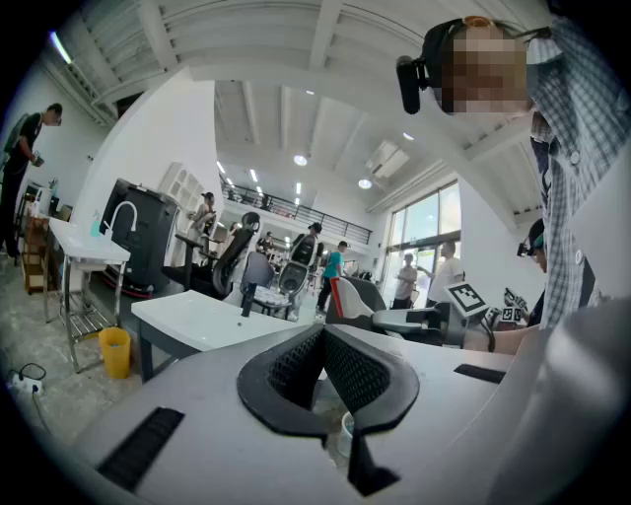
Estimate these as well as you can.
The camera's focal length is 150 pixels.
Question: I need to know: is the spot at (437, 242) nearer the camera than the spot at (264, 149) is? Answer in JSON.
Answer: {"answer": true}

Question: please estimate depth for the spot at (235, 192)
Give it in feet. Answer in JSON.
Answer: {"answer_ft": 18.9}

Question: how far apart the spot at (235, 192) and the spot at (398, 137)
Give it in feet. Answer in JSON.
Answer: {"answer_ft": 21.5}

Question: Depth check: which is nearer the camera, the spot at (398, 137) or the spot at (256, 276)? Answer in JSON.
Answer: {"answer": "spot at (256, 276)"}

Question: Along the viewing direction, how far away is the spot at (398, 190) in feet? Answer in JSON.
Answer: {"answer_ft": 15.8}

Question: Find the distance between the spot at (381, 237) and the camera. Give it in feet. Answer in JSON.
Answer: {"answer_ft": 19.1}

